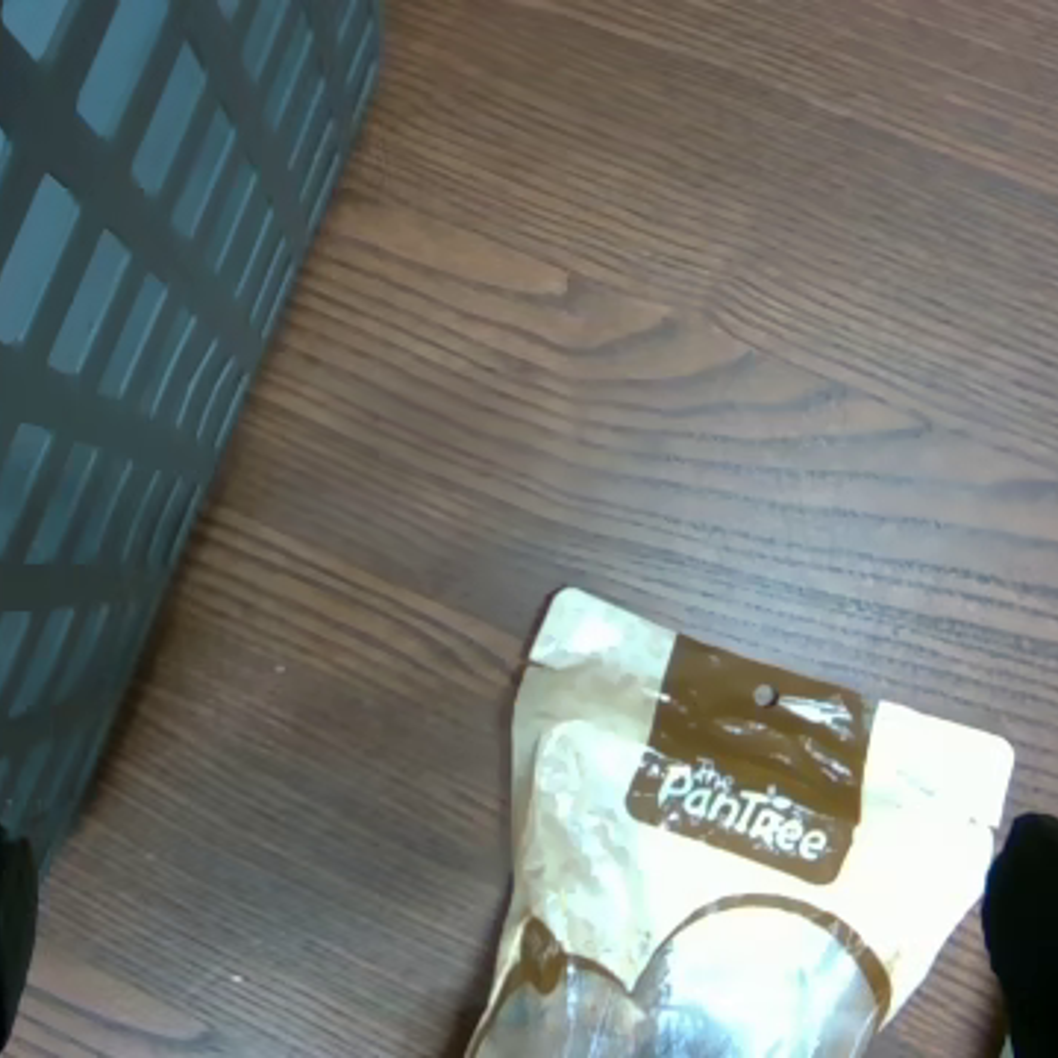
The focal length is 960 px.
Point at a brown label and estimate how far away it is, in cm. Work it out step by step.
Pixel: (750, 777)
Edges: (654, 728), (860, 796)
Apparent size = sqrt((860 - 654)^2 + (796 - 728)^2) = 217 px
Actual size ≈ 6.9 cm
Distance = focal length * actual size / apparent size = 960 * 6.9 / 217 = 30.5 cm
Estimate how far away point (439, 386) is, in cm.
33.2
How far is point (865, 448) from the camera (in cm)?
32.4
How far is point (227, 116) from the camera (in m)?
0.207
